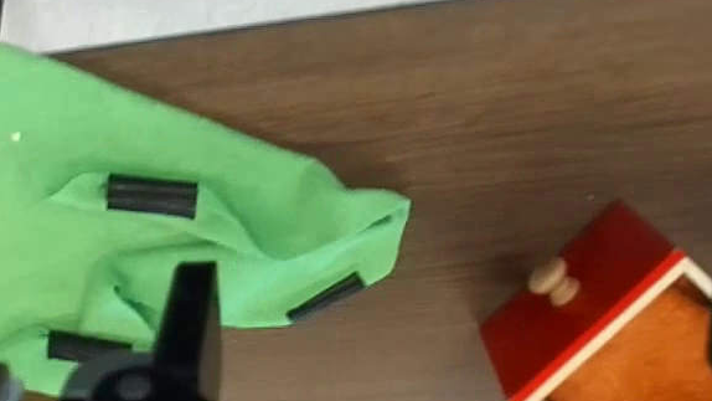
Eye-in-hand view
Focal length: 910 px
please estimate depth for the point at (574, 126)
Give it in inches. I'd say 19.7 inches.
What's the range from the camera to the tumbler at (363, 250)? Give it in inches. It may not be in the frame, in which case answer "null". null
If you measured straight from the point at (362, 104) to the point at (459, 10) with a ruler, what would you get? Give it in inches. I'd say 2.8 inches.
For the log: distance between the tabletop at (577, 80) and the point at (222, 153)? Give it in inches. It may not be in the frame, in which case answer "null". The distance is about 7.6 inches.
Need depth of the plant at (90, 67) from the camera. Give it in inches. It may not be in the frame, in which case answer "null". null
